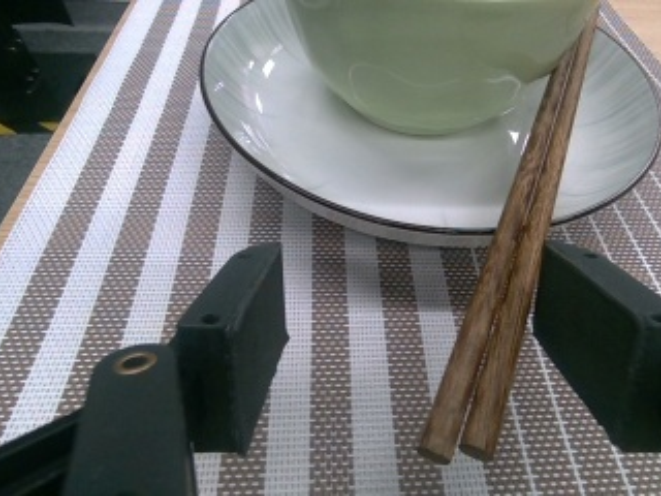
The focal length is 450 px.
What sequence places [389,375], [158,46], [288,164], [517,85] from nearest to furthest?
1. [389,375]
2. [517,85]
3. [288,164]
4. [158,46]

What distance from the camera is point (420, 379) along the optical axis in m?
0.130

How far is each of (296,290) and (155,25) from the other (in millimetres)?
193

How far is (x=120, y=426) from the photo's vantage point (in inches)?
2.11

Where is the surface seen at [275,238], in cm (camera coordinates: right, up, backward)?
(-1.9, 0.3, -16.2)

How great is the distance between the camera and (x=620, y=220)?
0.550ft

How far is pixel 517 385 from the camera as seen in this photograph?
0.420ft

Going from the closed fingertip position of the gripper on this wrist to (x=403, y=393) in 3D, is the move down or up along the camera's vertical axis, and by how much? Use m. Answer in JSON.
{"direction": "down", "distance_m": 0.034}

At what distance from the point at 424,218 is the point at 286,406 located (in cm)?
7.7

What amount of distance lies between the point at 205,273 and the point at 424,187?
0.085m

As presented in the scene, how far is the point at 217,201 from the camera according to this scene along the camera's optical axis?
173 mm

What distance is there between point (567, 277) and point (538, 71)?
97 millimetres

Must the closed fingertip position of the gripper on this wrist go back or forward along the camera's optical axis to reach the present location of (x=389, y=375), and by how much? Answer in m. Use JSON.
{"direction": "forward", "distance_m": 0.018}

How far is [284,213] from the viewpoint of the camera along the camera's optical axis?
0.169 m

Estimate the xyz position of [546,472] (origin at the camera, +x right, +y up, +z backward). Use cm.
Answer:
(5.7, -5.9, -11.4)

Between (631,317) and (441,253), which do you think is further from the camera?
(441,253)

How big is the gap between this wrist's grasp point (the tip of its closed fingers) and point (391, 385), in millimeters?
36

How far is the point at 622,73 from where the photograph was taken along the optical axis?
18.1 cm

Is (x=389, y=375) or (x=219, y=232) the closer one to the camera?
(x=389, y=375)

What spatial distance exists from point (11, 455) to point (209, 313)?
1.14 inches

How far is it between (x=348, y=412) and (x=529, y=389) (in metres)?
0.054

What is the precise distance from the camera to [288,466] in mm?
116

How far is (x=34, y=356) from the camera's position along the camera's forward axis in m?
0.135

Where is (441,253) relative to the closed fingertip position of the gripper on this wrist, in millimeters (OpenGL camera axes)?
(21, 6, -45)

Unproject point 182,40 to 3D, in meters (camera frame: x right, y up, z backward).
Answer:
(-0.079, 0.112, -0.246)

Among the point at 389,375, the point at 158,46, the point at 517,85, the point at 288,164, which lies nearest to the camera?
the point at 389,375

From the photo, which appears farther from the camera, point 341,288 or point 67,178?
point 67,178
